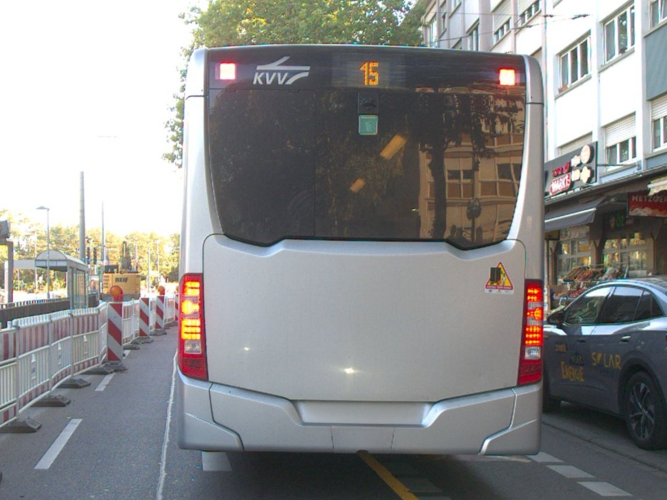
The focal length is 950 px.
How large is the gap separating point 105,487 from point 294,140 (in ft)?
9.46

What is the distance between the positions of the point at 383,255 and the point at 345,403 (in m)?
0.97

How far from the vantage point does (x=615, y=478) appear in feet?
25.8

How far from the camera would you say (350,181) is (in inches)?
249

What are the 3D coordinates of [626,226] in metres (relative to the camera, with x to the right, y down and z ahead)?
(7.61, -0.58, 25.16)

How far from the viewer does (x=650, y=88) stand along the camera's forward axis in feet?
76.6

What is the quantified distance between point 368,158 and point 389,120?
283 mm

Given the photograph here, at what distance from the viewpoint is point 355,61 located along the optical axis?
6458mm

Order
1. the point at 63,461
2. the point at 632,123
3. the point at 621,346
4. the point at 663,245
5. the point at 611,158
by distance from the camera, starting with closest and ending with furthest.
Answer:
the point at 63,461
the point at 621,346
the point at 663,245
the point at 632,123
the point at 611,158

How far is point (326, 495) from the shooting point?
6466mm

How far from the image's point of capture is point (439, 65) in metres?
6.41

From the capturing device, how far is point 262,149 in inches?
247

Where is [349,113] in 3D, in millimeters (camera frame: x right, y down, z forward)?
(103, -864, 6327)

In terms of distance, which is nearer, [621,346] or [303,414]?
[303,414]

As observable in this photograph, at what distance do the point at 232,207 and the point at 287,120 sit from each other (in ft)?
2.17

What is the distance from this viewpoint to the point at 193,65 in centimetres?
623

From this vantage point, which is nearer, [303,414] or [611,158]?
[303,414]

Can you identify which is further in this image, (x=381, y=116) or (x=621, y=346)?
(x=621, y=346)

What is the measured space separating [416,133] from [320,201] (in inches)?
30.5

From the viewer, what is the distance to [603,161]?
27.1 metres

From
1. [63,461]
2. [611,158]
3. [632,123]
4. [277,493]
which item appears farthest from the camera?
[611,158]

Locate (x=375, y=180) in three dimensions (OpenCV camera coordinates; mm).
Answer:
(278, -441, 6326)

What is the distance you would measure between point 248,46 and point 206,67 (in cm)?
31
